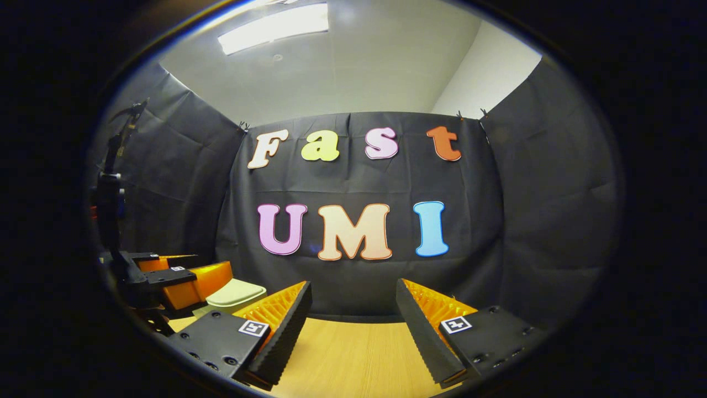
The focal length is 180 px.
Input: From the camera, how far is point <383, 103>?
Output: about 2.225 m
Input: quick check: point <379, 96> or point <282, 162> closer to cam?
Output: point <282, 162>
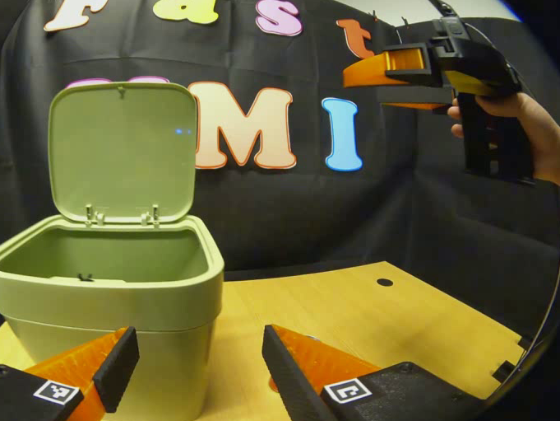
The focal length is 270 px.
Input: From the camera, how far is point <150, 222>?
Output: about 0.292 m
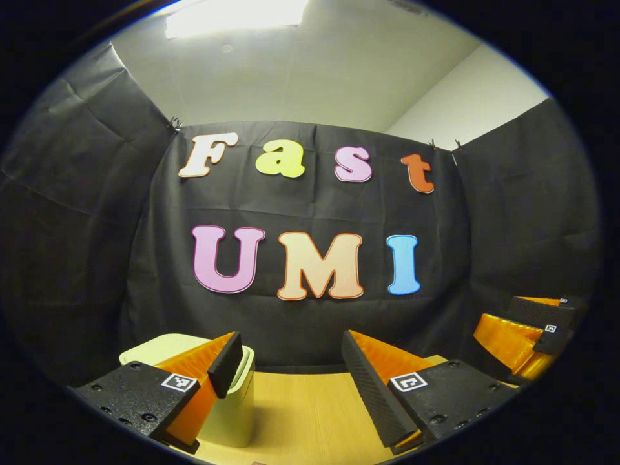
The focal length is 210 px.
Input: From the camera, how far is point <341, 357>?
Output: about 0.675 m
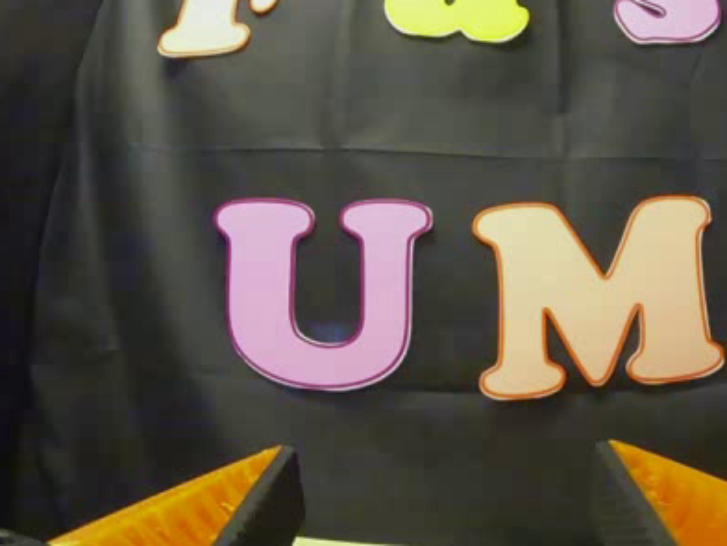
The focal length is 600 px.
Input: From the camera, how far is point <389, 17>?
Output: about 0.792 m
